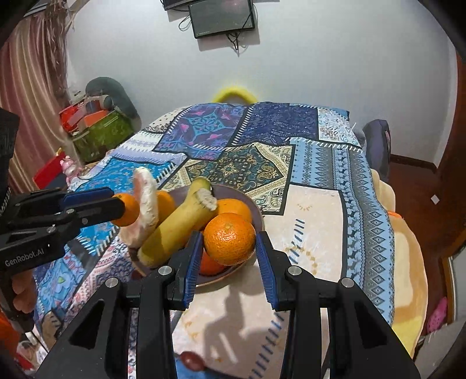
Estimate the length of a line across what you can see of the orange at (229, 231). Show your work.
Real size: about 3.6 cm
Edge pixels: (229, 212), (229, 265)
Size in pixels = 265 - 212 = 53 px
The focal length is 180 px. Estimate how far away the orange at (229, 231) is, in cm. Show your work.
Distance = focal length * real size / size in pixels = 180 * 3.6 / 53 = 12.2 cm
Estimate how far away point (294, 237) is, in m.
0.218
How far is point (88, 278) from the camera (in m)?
0.201
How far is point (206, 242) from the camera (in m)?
0.118
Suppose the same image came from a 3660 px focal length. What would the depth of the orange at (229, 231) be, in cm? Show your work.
Distance = focal length * real size / size in pixels = 3660 * 3.6 / 53 = 248.6 cm
